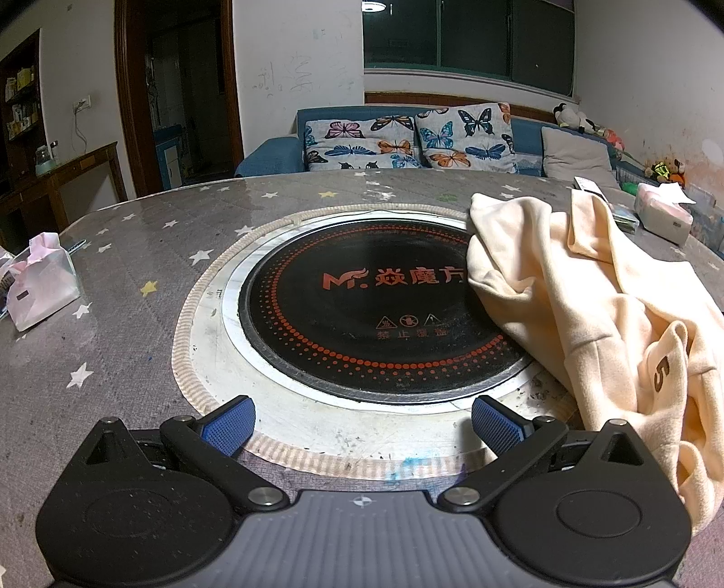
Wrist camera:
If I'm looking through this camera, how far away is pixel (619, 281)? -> 8.8 inches
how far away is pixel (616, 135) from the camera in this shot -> 72.8 inches
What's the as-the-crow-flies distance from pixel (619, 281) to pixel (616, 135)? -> 113.1 inches
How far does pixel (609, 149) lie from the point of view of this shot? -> 70.5 inches
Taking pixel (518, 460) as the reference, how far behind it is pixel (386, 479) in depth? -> 2.3 inches
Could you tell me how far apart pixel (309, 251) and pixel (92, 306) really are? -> 8.4 inches
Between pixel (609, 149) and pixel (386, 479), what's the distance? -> 111.1 inches
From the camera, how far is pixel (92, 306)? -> 9.2 inches
